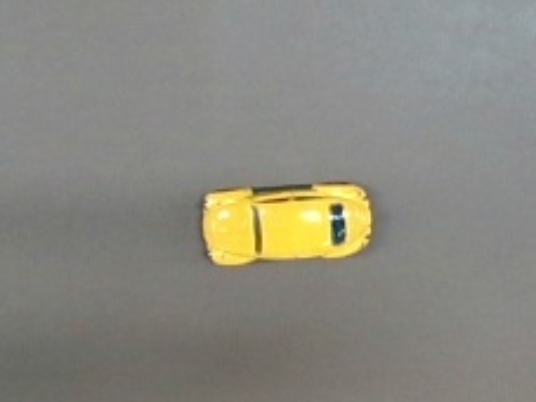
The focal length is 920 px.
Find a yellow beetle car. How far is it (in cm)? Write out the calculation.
Location: (256, 223)
Opposite edges: (203, 228), (371, 218)
Apparent span = sqrt((371 - 203)^2 + (228 - 218)^2) = 168 px
True span ≈ 10.3 cm
Depth = focal length * true span / apparent span = 920 * 10.3 / 168 = 56.4 cm
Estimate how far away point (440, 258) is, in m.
0.592
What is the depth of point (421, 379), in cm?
60.6
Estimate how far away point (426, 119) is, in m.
0.576
